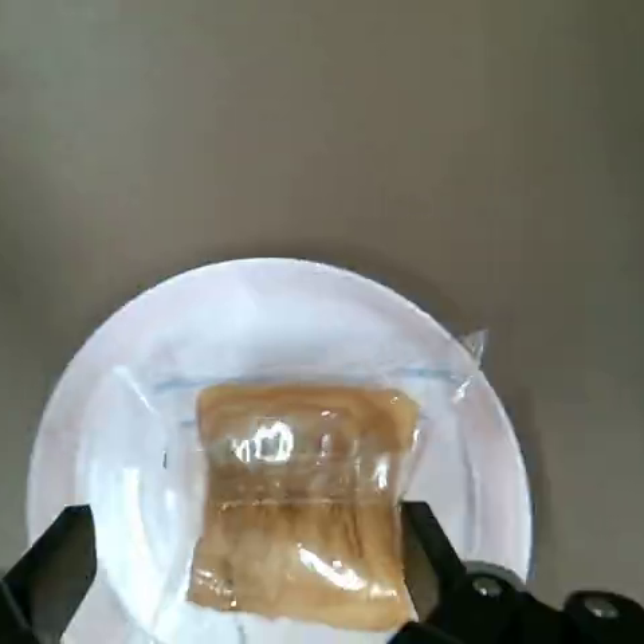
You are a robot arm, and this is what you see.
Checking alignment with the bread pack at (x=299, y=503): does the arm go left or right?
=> Right.
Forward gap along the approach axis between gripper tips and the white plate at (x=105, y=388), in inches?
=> About 2.5 inches.
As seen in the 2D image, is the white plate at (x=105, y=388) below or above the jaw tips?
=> Above.
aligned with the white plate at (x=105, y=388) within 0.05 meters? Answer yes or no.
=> No.
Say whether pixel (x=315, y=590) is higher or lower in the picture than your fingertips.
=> Lower.
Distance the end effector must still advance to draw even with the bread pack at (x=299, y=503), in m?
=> About 0.016 meters.
